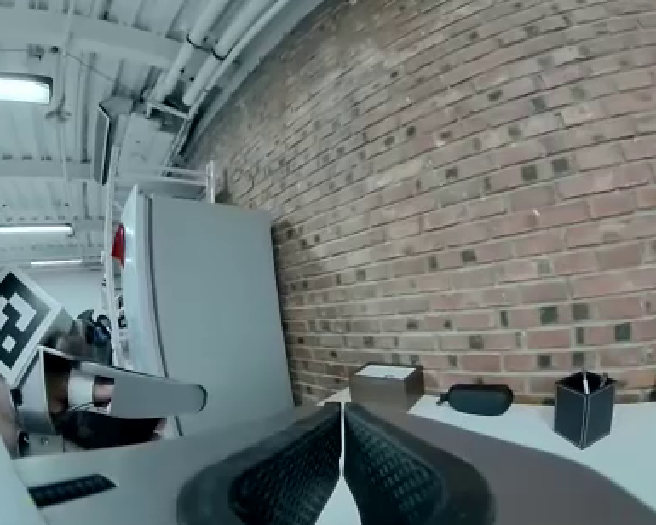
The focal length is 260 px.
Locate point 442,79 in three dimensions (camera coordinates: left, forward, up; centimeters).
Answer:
(-33.8, 65.4, 56.4)

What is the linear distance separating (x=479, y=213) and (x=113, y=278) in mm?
1499

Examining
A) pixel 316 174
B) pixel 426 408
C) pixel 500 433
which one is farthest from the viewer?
pixel 316 174

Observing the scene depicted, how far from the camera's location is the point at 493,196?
0.583 meters

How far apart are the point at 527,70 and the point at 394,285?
735 millimetres

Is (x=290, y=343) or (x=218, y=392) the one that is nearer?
(x=218, y=392)

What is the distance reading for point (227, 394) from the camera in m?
0.830

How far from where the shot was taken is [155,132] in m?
1.760

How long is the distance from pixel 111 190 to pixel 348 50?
4.201ft

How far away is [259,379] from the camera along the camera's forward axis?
3.078ft

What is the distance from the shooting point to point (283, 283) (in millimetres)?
1166

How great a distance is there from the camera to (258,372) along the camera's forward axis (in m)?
0.941

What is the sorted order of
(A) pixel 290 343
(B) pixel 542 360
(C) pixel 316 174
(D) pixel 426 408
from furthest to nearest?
(A) pixel 290 343
(C) pixel 316 174
(D) pixel 426 408
(B) pixel 542 360

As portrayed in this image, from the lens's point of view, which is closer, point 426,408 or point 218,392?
point 426,408

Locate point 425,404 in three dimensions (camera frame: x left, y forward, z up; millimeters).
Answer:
(-273, 639, -403)

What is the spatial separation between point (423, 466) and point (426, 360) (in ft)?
2.418

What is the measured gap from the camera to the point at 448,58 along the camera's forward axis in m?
0.633

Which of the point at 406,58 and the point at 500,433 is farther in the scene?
the point at 406,58

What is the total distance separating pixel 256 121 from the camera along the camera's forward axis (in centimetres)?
133.0

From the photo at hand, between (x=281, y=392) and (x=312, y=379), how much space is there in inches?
5.66

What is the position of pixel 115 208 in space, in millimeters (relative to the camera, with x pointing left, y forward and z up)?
(1098, 1120, 287)

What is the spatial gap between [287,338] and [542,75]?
1324 millimetres

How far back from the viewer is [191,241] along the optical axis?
847mm
